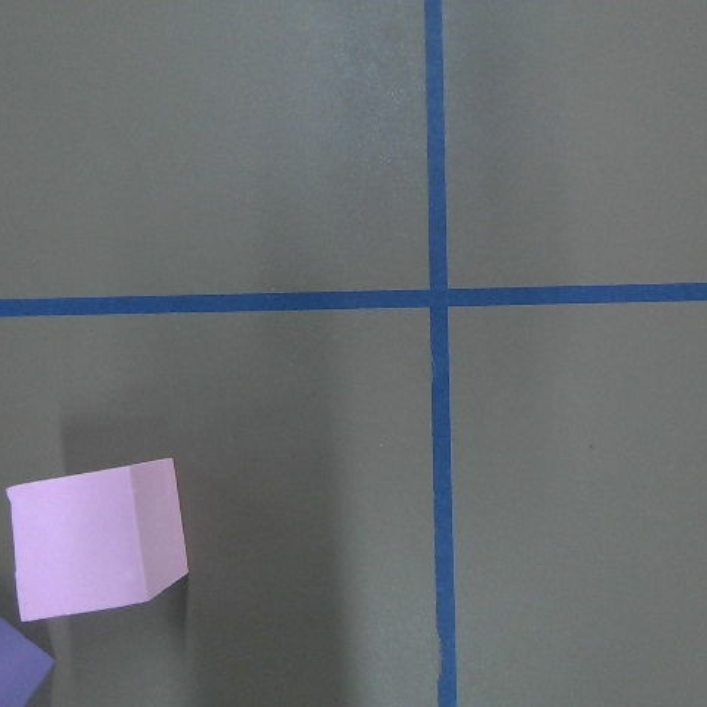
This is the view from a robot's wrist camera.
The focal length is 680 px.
Query: Width across the block at (96, 533), please.
Result: About 8.0 cm
Query: What's the camera's distance to the block at (96, 533)?
Result: About 31.4 cm
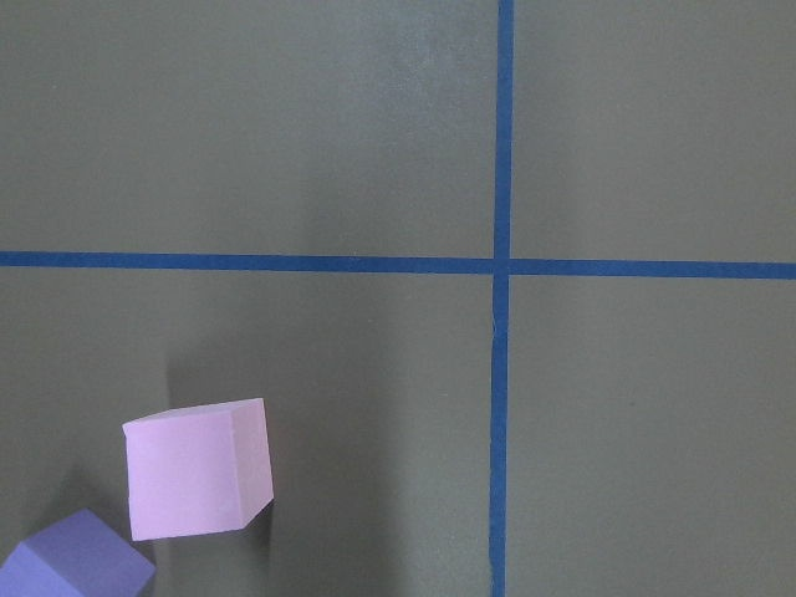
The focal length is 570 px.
Query: What's the camera's distance to the block at (197, 459)?
Result: About 30.3 cm
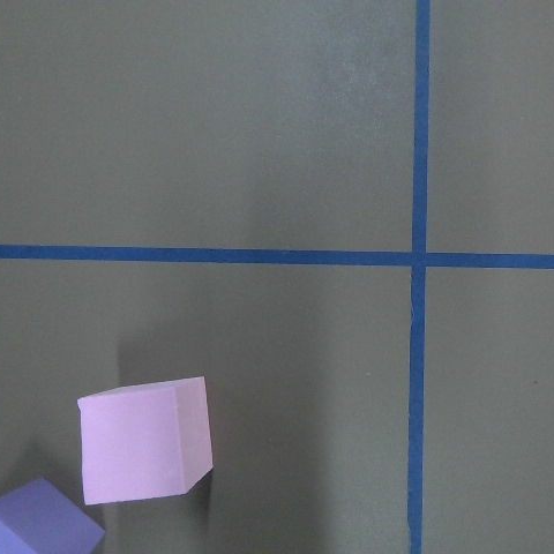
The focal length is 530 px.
Query: What's the camera's distance to the block at (147, 449)?
Result: About 31.2 cm
